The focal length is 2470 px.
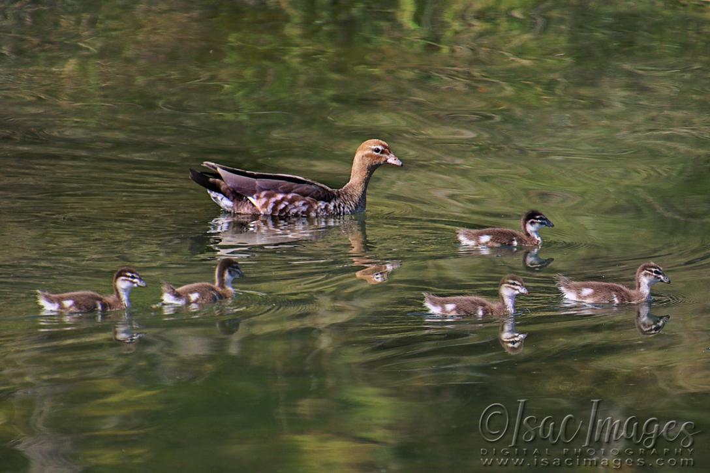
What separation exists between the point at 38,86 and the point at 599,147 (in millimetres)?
8722

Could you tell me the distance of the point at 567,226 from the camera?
23.0 meters

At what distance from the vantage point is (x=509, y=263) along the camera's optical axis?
20.4 m

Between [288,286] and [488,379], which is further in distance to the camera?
[288,286]

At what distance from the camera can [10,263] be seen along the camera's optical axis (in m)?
18.7

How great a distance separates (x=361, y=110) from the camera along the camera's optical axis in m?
31.8

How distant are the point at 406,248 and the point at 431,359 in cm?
610

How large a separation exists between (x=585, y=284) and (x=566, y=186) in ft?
27.5

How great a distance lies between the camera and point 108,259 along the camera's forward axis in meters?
19.4

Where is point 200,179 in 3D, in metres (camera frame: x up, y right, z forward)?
(0.55, -1.50, 24.03)

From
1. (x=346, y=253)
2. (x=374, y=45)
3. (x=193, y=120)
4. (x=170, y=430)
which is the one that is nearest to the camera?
(x=170, y=430)

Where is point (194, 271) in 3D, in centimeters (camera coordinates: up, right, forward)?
(-27, -124, 1908)

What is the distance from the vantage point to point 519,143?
96.0ft

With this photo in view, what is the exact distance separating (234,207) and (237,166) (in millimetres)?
3260

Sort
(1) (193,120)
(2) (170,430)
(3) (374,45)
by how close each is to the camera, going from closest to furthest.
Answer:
(2) (170,430) < (1) (193,120) < (3) (374,45)

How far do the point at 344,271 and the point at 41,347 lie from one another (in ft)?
15.4

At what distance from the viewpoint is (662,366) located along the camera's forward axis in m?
15.0

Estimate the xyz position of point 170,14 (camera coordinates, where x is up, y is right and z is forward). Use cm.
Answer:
(361, -299, 4003)

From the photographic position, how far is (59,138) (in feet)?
94.1

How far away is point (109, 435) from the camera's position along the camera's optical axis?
1234 cm

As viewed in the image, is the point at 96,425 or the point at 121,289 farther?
the point at 121,289

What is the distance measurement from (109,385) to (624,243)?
28.7ft

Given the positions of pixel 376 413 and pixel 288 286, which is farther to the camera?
pixel 288 286
